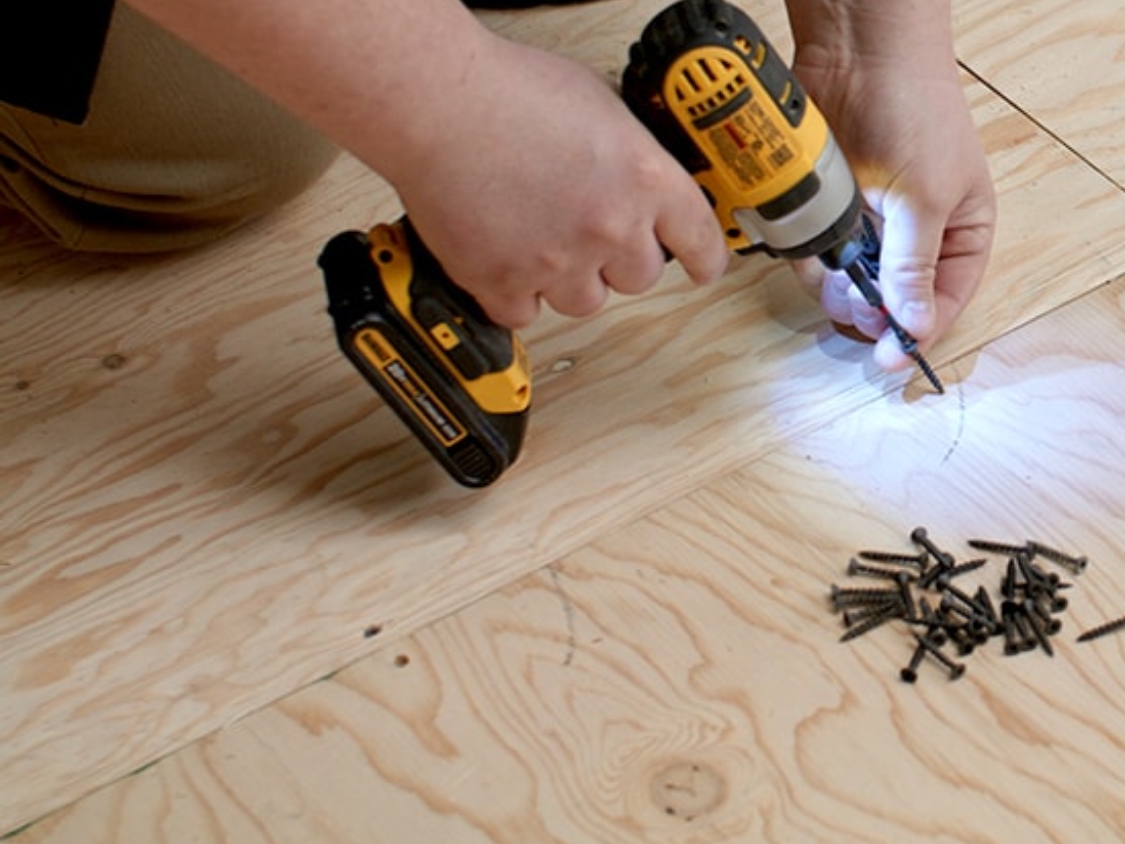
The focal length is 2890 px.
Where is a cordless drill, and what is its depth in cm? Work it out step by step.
Location: (720, 150)
Edges: (369, 377), (818, 113)
Apparent span = √((818 − 369)² + (377 − 113)²) = 521 px
Real span ≈ 19.5 cm
Distance = focal length × real span / apparent span = 2890 × 19.5 / 521 = 108.2 cm
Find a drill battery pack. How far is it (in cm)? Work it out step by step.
Location: (429, 351)
Edges: (345, 232), (511, 463)
Apparent span = √((511 − 345)² + (463 − 232)²) = 284 px
Real span ≈ 10.8 cm
Distance = focal length × real span / apparent span = 2890 × 10.8 / 284 = 109.9 cm
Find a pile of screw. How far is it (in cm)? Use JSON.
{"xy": [957, 605], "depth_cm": 109.3}
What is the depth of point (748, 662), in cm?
108.5
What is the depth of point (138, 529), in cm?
115.5
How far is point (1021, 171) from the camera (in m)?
1.28
